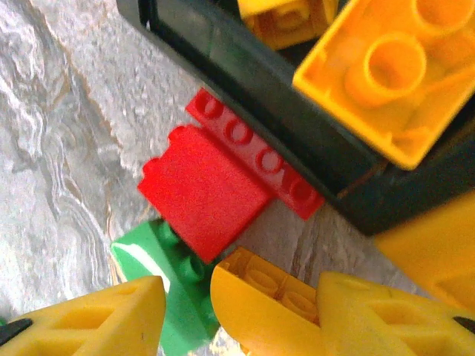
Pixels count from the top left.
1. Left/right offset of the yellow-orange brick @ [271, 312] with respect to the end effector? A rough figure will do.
right: 9 mm
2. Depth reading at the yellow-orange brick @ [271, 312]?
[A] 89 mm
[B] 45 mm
[A] 89 mm
